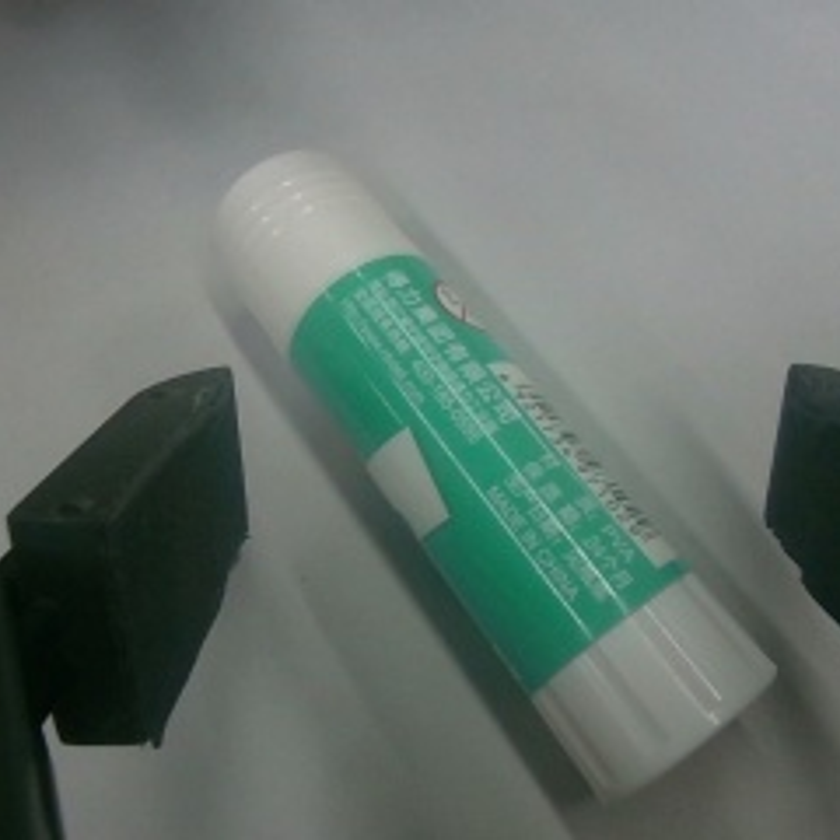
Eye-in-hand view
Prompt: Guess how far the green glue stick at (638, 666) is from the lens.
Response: 7.9 cm

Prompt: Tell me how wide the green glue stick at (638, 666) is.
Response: 2.3 cm

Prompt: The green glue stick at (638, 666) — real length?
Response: 9.2 cm

